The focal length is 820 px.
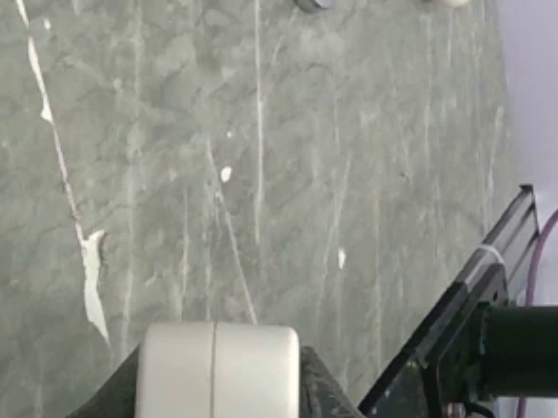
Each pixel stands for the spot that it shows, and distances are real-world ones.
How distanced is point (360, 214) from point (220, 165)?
0.132 m

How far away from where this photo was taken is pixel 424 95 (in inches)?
20.83

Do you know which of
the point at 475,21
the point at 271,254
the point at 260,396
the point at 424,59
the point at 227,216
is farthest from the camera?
the point at 475,21

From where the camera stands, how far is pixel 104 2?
0.819ft

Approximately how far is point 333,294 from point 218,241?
10.0 centimetres

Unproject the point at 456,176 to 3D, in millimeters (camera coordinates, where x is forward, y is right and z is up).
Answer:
(583, 126, 22)

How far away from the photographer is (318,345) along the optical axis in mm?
361

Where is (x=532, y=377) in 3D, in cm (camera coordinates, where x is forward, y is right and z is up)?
(52.7, 16.5, -11.0)

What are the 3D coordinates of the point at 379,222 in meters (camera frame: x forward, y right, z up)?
(0.440, 0.054, -0.008)

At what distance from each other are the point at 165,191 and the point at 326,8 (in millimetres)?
153

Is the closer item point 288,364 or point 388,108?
point 288,364

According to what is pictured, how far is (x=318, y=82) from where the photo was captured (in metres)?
0.384

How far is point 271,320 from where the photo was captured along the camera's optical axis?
12.85 inches

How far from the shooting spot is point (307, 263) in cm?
35.8

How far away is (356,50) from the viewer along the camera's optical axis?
42.8 cm

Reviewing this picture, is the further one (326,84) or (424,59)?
(424,59)

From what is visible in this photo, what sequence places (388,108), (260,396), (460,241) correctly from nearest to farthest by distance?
(260,396) < (388,108) < (460,241)

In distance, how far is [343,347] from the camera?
1.270 ft

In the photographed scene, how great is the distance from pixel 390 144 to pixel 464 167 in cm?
15.2

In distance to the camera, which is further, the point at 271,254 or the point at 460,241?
the point at 460,241

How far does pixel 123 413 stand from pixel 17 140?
0.419 feet

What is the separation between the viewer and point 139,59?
0.263m

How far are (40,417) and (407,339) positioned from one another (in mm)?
294
